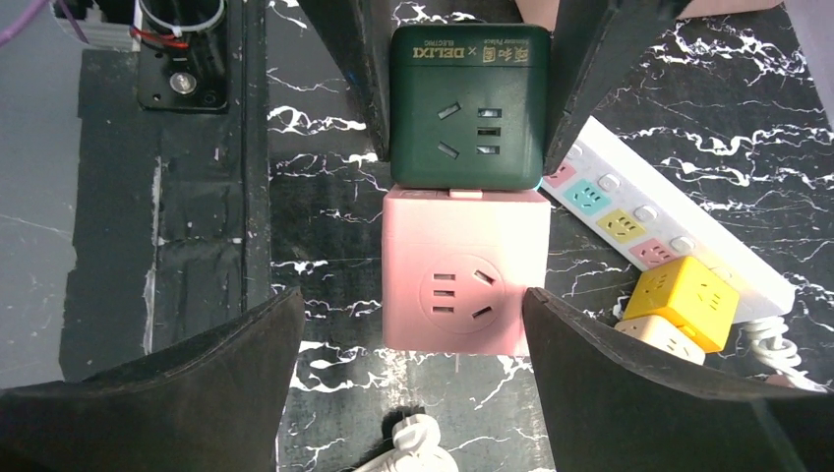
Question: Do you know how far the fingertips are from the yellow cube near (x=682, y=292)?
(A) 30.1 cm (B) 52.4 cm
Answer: (A)

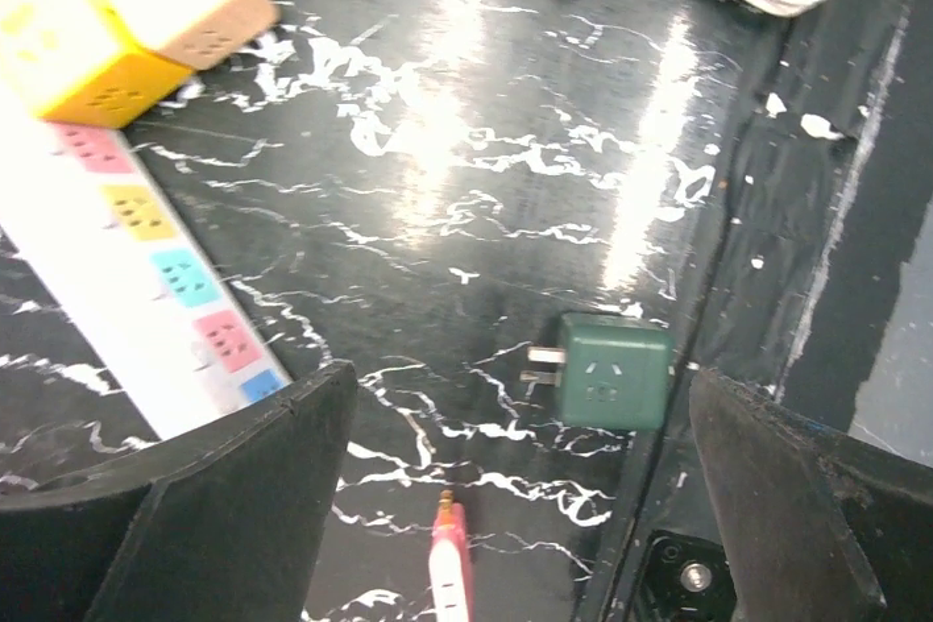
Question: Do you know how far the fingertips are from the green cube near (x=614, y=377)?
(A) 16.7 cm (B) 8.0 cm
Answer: (A)

